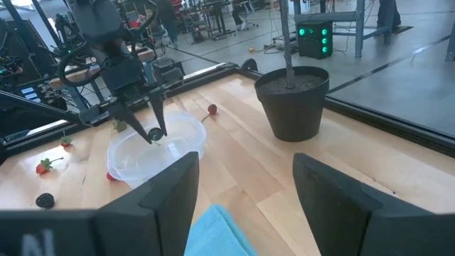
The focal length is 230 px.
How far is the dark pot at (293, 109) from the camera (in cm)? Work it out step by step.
Actual span ~ 9.4 cm
Opposite edges: (261, 103), (323, 103)
Apparent span = 323 - 261 = 62 px
Depth = focal length * actual span / apparent span = 230 * 9.4 / 62 = 34.9 cm
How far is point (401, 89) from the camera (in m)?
2.017
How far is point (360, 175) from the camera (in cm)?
28.8
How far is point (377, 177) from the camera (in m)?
0.278
